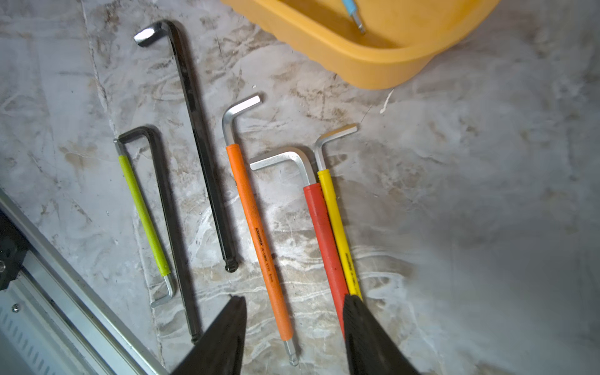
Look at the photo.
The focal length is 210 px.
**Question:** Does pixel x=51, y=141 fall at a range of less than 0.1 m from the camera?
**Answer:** no

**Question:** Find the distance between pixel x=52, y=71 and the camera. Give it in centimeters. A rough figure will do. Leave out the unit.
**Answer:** 24

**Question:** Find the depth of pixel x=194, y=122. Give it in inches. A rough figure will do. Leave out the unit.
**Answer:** 7

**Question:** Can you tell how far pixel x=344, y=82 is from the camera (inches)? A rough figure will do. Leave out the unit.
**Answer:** 7

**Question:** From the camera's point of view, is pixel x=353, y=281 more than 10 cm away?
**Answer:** yes

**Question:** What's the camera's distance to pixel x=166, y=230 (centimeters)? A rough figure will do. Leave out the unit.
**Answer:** 21

